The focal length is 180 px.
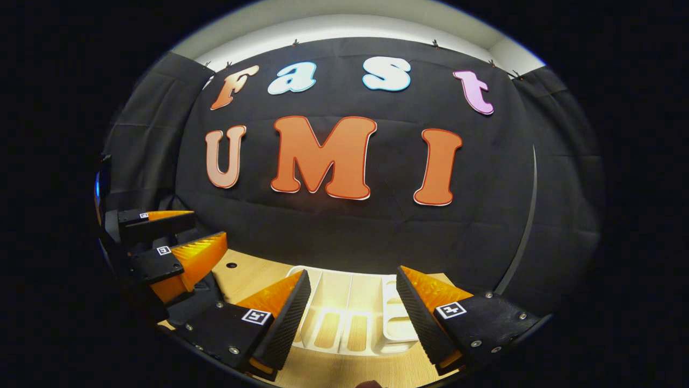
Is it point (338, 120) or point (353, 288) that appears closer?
point (353, 288)

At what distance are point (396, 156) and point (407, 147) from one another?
5.1cm

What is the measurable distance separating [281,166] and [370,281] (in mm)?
508

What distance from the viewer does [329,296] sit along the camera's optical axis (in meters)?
0.414

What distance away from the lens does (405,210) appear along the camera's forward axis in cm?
56.4

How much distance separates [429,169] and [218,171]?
864 millimetres

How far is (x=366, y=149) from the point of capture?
0.535m

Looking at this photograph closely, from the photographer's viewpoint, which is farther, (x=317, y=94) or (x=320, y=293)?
(x=317, y=94)

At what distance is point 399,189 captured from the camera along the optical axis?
55.2 cm

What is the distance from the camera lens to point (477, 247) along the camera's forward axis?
547 mm

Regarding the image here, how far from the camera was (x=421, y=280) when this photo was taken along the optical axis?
10.9 centimetres

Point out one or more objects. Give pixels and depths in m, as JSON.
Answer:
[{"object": "white slotted bookshelf", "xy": [350, 318], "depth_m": 0.381}]

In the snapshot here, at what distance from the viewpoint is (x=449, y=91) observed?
449mm

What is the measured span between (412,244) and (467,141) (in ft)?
1.575

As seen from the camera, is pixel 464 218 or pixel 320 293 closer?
pixel 320 293

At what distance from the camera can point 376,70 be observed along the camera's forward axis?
478 millimetres

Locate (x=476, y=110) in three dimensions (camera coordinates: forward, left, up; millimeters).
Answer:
(444, -508, 372)

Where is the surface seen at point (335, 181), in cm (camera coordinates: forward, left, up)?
(57.1, 3.0, 4.9)
